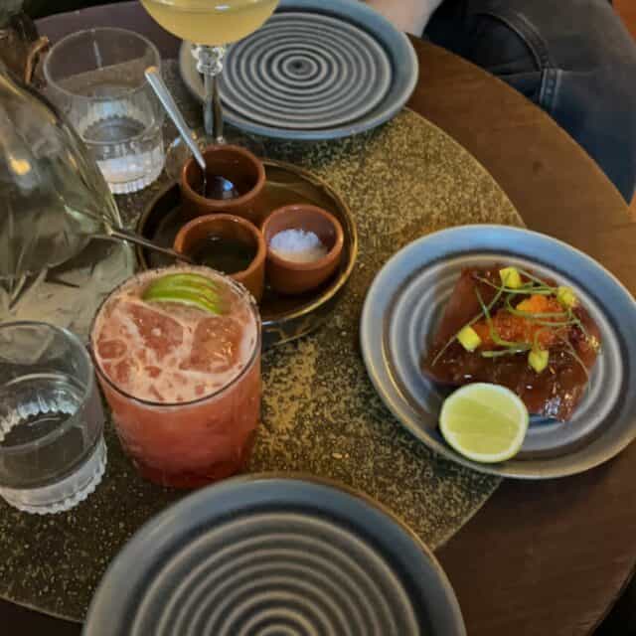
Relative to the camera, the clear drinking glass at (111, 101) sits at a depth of 85.2 centimetres.
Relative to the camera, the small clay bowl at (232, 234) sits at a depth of 75.9 centimetres.
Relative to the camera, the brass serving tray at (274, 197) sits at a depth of 84.0 centimetres.
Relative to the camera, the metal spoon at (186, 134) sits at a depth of 79.3 centimetres.
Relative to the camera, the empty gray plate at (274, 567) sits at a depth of 66.5 centimetres.
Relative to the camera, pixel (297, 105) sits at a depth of 91.6 centimetres.
